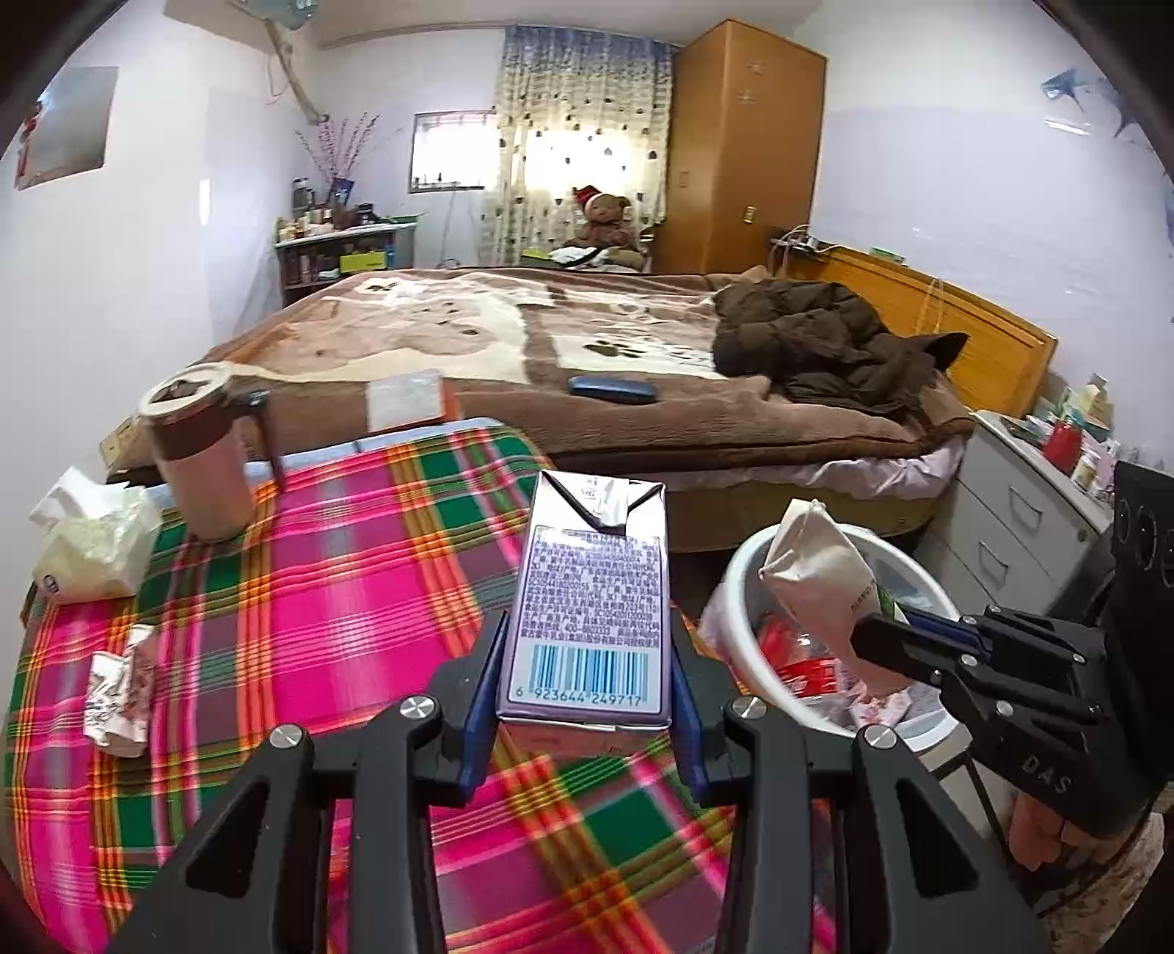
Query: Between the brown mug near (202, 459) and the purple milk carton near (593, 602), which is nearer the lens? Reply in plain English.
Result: Weighing the purple milk carton near (593, 602) against the brown mug near (202, 459) for camera distance, the nearer is the purple milk carton.
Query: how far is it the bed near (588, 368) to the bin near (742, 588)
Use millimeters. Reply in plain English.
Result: A string stretched from the bed near (588, 368) to the bin near (742, 588) would measure 620 millimeters.
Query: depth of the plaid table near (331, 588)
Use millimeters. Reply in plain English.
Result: Measured from the camera, the plaid table near (331, 588) is 282 millimeters away.
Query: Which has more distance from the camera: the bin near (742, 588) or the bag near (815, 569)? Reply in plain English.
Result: Ranking the bag near (815, 569) and the bin near (742, 588) by depth, the farther comes out as the bin.
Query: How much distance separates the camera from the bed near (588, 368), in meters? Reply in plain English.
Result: The estimated depth of the bed near (588, 368) from the camera is 0.835 meters.
